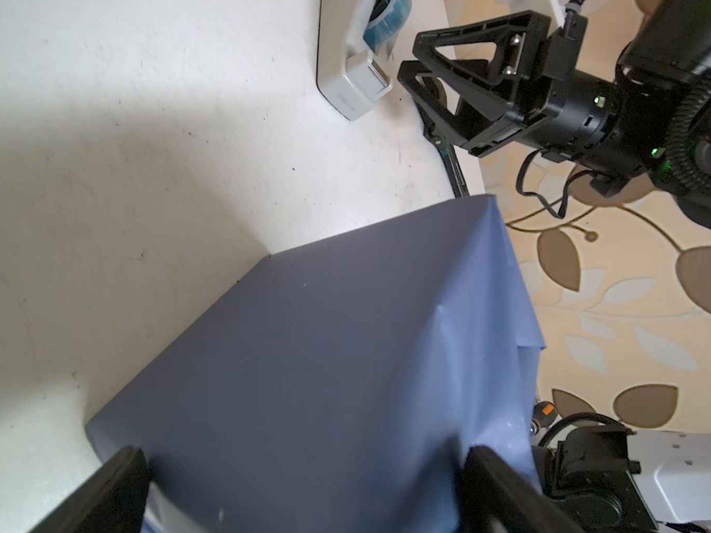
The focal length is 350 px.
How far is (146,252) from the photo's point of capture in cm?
15.2

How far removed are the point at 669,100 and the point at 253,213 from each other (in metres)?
0.31

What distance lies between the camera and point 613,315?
0.67m

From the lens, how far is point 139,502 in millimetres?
83

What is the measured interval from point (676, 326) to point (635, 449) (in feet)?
1.17

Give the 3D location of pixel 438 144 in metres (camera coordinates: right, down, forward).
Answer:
(0.101, -0.145, 0.465)

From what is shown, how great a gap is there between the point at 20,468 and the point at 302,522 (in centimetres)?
12.0

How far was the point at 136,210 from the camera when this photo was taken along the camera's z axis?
0.492 feet

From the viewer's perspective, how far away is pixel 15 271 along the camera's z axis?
11.2cm

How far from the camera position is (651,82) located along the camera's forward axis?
0.928ft

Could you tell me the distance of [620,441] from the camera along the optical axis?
0.40 meters

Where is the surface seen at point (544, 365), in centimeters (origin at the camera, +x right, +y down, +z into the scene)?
(36.5, 18.3, 75.0)

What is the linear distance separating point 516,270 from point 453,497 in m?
0.08

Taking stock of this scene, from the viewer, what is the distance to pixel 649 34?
0.28m

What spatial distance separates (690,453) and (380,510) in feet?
1.39

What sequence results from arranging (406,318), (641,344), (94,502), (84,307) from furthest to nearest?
(641,344), (84,307), (406,318), (94,502)

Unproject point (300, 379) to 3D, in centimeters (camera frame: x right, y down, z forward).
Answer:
(-1.6, 3.0, 9.6)

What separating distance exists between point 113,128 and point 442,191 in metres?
0.40

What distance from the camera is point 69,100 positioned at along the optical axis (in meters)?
0.13

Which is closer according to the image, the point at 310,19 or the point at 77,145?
the point at 77,145

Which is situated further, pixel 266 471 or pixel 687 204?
pixel 687 204

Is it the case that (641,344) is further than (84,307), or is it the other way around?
(641,344)

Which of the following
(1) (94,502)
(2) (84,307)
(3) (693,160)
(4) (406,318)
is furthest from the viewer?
(3) (693,160)
